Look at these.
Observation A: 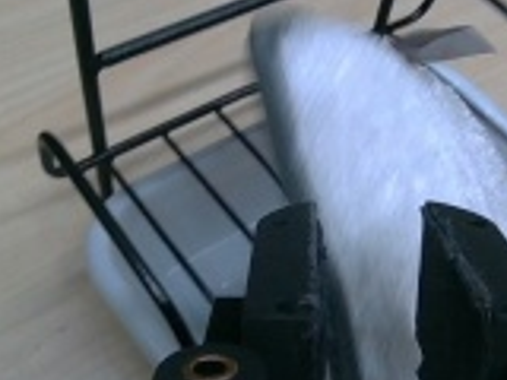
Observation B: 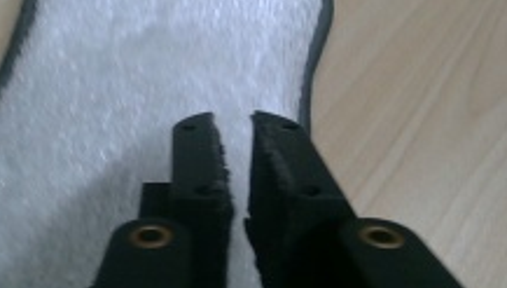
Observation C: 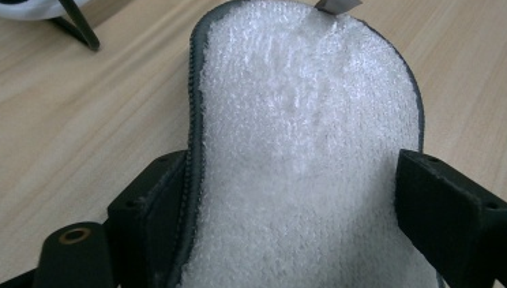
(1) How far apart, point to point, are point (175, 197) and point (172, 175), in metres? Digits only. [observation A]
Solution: 0.007
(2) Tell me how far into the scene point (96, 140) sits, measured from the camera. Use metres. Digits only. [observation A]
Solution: 0.183
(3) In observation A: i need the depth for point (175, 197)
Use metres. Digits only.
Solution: 0.196
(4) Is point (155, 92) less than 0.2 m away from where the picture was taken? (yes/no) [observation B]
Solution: yes
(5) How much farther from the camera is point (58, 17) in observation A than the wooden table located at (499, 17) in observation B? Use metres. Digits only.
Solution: 0.059
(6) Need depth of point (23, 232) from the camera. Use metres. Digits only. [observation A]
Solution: 0.211
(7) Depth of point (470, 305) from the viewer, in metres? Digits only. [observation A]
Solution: 0.076
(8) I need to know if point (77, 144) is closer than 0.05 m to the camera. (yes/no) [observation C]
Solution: no
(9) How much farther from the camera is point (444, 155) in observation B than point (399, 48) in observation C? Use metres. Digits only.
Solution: 0.028
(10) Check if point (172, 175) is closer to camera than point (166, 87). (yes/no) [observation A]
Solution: yes
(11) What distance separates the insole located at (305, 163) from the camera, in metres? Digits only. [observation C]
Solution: 0.091
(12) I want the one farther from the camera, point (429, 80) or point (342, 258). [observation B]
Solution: point (429, 80)
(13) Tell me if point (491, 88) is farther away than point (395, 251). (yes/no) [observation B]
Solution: yes
